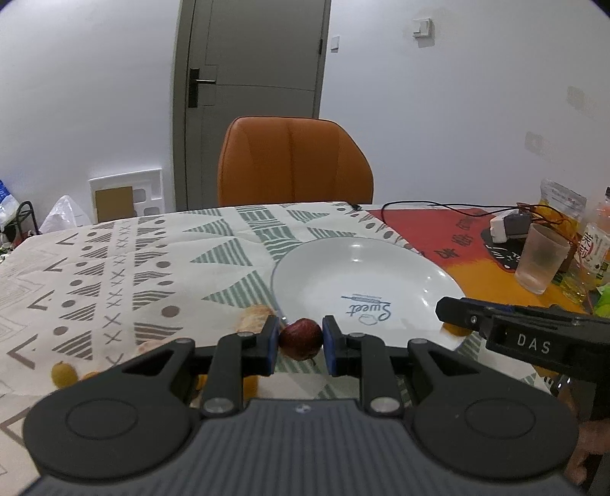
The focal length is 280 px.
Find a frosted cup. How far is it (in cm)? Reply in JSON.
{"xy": [545, 250], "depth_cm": 32.7}
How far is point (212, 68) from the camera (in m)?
1.27
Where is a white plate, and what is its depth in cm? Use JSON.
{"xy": [382, 290], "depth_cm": 32.3}
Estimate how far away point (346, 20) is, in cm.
117.7
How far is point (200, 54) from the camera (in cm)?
119.8
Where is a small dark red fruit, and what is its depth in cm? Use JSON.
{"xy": [301, 338], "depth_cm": 12.8}
